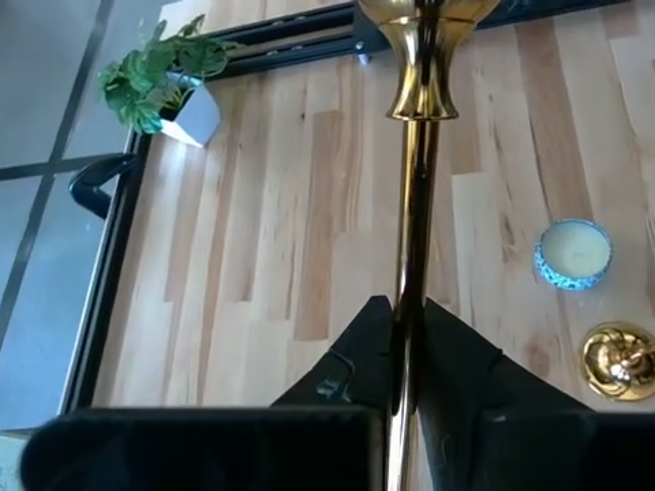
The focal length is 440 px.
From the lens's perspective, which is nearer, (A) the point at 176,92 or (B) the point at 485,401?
(B) the point at 485,401

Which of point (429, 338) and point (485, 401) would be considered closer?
point (485, 401)

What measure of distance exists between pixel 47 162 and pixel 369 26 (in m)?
2.063

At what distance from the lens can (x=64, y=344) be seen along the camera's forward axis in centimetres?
168.6

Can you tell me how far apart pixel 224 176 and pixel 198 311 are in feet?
0.583

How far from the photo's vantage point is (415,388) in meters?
0.091

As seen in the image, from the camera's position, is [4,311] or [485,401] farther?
[4,311]

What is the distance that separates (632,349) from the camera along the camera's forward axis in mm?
348

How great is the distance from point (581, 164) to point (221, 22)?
1.834 ft

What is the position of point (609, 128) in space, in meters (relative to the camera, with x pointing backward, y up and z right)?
(-0.440, 0.122, 0.295)

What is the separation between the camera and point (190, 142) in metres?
0.599

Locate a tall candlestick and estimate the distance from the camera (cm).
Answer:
(414, 205), 8.7 cm

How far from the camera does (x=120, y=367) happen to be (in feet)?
1.693

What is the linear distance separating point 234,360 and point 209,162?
26.7 cm

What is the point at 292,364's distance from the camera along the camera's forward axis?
0.453m

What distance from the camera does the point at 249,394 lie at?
0.455 metres

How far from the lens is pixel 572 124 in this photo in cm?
45.4

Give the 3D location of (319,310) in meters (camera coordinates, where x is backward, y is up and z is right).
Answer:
(-0.466, -0.068, -0.007)
